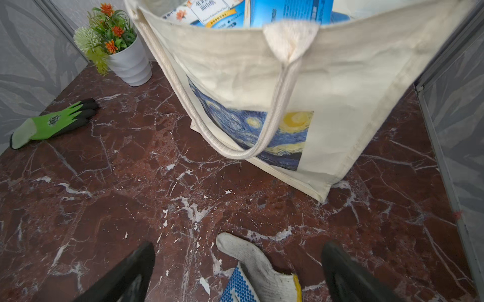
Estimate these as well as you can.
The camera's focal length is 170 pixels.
the depth at the cream canvas bag (millimetres)? Just the number. Answer: 157
what is distance of the green glove @ (52, 123) to the camera
(in millimetres) Just the number. Answer: 517
Distance of the white-and-blue dotted glove @ (256, 271) from the lens (millimetres)? Just the number. Answer: 288
Width of the white flower pot please. (in millimetres) Just the number. Answer: 110
